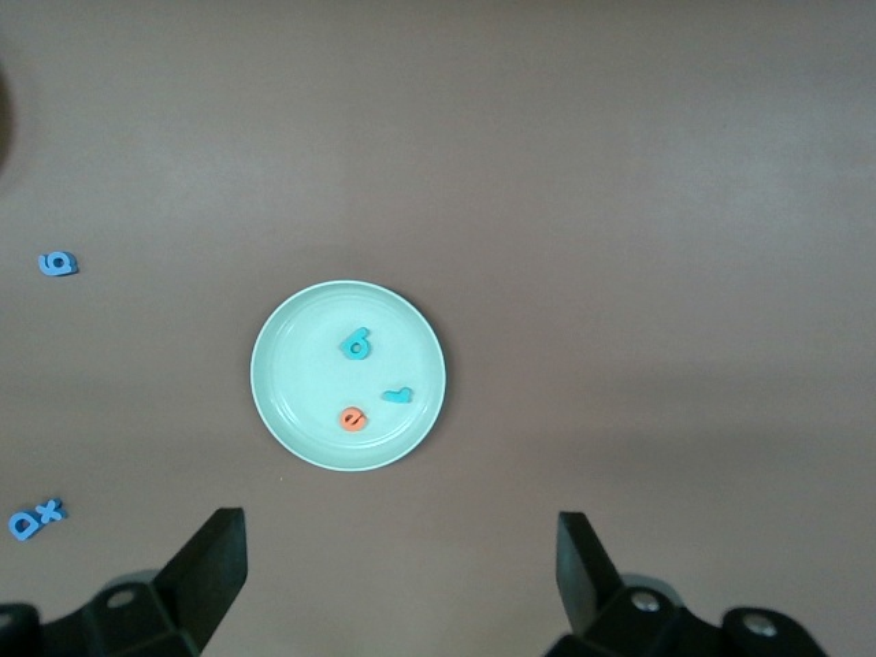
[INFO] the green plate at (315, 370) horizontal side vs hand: Left
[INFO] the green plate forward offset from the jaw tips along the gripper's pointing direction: 15.5 inches
